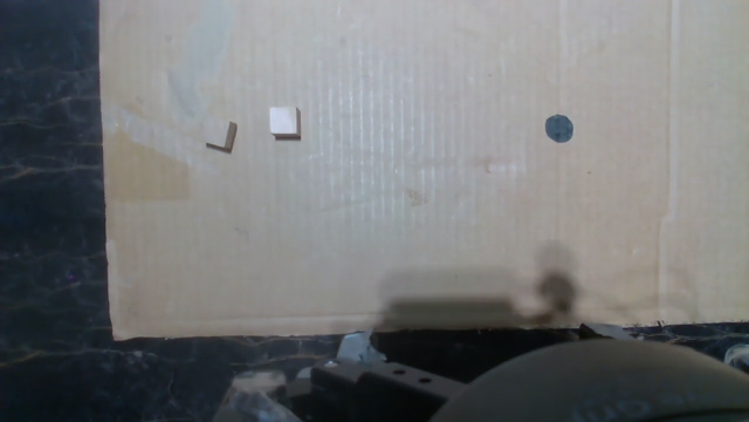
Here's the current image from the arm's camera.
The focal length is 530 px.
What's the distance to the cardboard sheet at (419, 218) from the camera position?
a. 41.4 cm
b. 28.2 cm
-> a
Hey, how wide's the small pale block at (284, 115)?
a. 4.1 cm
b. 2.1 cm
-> b
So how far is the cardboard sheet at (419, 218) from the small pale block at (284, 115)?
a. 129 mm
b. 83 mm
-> a
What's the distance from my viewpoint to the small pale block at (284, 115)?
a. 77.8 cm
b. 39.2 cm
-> b
